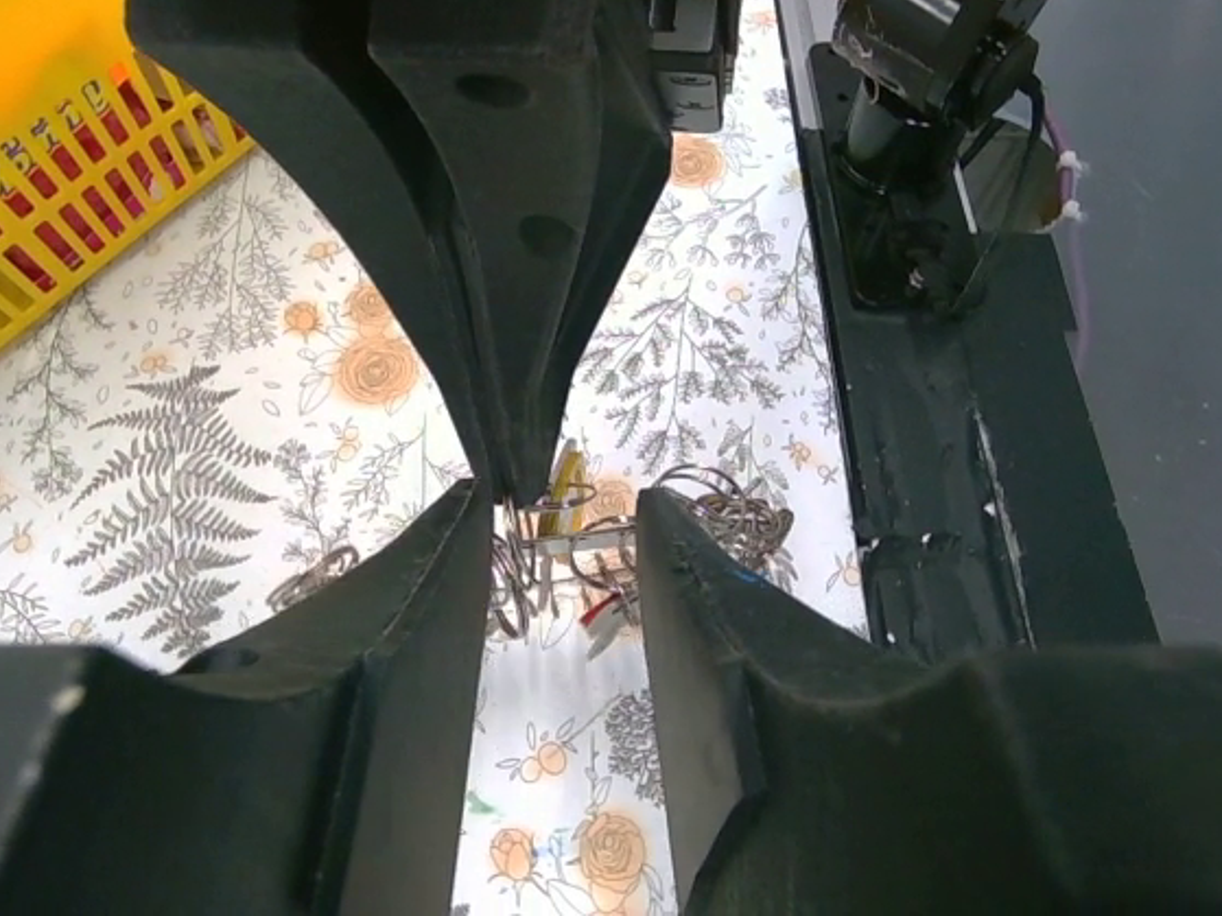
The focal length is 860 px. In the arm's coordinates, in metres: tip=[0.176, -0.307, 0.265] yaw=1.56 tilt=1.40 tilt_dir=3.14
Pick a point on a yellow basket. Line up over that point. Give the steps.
Yellow basket: at (44, 145)
Where the gripper would land: (586, 729)
Error right in the picture ≈ -0.252 m
Error up in the picture ≈ 0.241 m
Picture right, in the arm's axes = (cos(yaw), sin(yaw)) = (cos(1.56), sin(1.56)) = (0.011, 1.000)
Picture up, in the arm's axes = (-sin(yaw), cos(yaw)) = (-1.000, 0.011)
Move = error right · picture right + error up · picture up = -0.252 · (0.011, 1.000) + 0.241 · (-1.000, 0.011) = (-0.244, -0.249) m
New position = tip + move = (0.176, -0.307) + (-0.244, -0.249) = (-0.068, -0.556) m
Distance to move = √((-0.244)² + (-0.249)²) = 0.349 m
Lined up before moving (within 0.02 m)? 0.349 ≥ 0.02, so no
